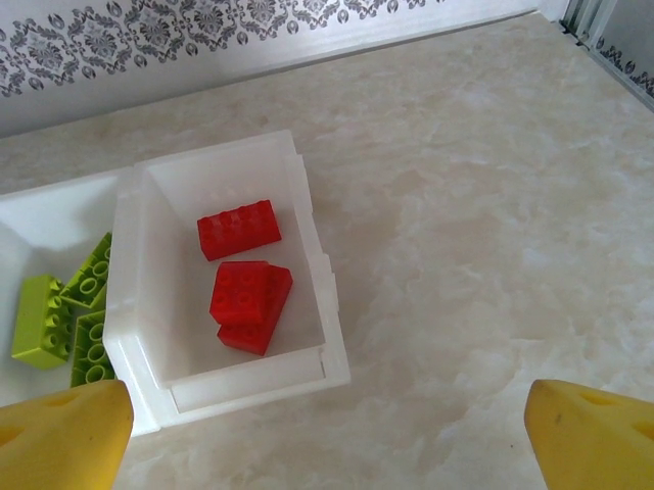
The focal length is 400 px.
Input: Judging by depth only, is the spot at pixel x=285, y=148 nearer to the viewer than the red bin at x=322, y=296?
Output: No
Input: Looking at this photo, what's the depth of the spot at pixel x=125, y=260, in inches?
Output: 9.9 inches
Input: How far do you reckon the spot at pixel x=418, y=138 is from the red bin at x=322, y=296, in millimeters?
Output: 236 millimeters
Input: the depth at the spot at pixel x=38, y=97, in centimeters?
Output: 46.0 centimeters
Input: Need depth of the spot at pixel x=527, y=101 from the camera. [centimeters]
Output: 41.2 centimeters
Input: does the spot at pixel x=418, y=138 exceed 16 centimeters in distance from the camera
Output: Yes
